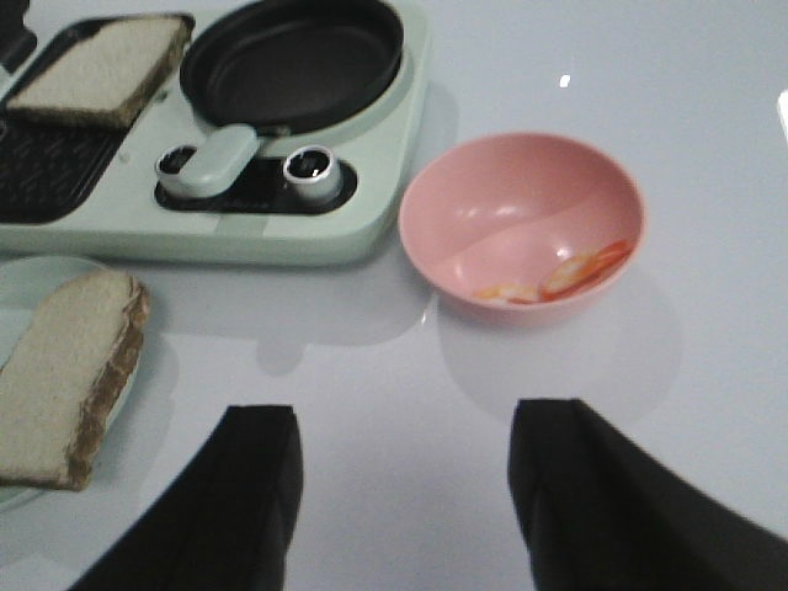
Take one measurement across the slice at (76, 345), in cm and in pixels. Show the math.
Physical size ~ 13.0 cm
Opposite edges: (21, 484), (107, 270)
Size in pixels = sqrt((107 - 21)**2 + (484 - 270)**2) = 231 px
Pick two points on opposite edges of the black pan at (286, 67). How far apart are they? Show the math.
Physical size ~ 16.2 cm
Opposite edges: (181, 67), (398, 67)
Size in pixels = 398 - 181 = 217 px
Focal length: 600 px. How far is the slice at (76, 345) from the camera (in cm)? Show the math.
Depth = focal length * physical size / size in pixels = 600 * 13.0 / 231 = 33.8 cm
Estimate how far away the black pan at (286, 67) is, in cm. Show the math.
Depth = focal length * physical size / size in pixels = 600 * 16.2 / 217 = 44.8 cm
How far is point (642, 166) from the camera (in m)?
0.418
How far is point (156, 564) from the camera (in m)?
0.084
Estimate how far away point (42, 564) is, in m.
0.323
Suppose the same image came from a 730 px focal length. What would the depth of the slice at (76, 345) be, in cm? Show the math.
Depth = focal length * physical size / size in pixels = 730 * 13.0 / 231 = 41.1 cm
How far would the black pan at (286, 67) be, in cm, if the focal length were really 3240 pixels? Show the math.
Depth = focal length * physical size / size in pixels = 3240 * 16.2 / 217 = 241.9 cm
